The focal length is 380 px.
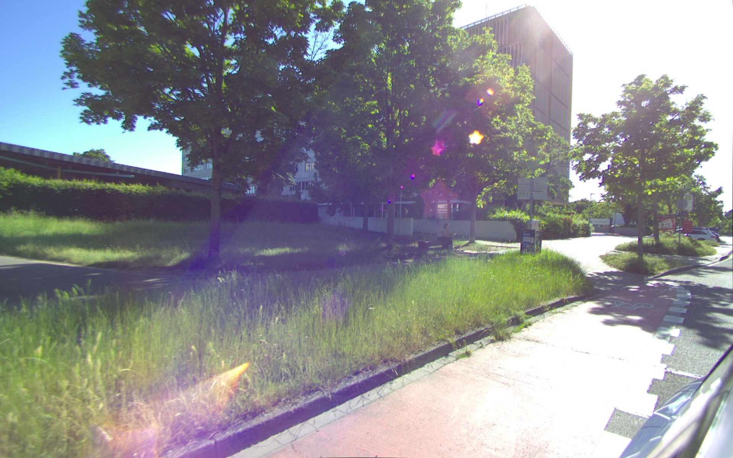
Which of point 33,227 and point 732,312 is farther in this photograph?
point 33,227

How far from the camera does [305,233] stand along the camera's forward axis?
20.1m

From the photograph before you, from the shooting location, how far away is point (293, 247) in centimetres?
1353

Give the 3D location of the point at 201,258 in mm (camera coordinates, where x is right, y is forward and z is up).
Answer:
(-4005, 9452, -826)

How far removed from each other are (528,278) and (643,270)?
798 centimetres

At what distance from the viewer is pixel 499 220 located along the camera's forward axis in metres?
27.0

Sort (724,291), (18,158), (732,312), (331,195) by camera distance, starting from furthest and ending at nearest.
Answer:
(331,195), (18,158), (724,291), (732,312)

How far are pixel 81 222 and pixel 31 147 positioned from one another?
10258 millimetres

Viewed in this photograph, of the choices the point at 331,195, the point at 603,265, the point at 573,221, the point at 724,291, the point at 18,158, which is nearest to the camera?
the point at 724,291

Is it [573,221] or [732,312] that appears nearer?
[732,312]

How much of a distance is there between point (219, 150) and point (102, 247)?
532 cm

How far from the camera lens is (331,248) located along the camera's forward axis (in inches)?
524

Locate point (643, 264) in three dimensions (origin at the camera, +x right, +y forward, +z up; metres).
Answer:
(9.15, 12.31, -1.24)

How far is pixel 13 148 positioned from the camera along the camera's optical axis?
22.8 metres

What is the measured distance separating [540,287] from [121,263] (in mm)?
9395

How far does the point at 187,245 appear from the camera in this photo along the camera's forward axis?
12897 millimetres

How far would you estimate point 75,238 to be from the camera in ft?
41.4

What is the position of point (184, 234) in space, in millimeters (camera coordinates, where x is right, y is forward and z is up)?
(-7812, 16722, -411)

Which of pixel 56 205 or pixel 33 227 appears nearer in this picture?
pixel 33 227

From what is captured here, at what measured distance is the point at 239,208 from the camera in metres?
26.6

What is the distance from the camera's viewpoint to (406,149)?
13903mm

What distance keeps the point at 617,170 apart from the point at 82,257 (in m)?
18.9

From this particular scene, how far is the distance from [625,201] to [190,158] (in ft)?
217
